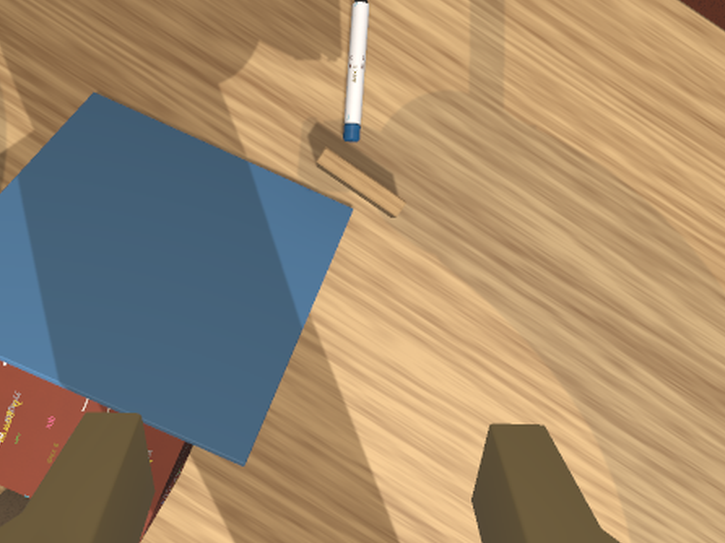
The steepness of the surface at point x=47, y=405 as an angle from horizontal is 0°.
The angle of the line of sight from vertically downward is 6°.
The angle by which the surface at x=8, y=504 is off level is 90°.
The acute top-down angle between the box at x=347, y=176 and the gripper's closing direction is 32°.
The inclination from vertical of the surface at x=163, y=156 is 53°.
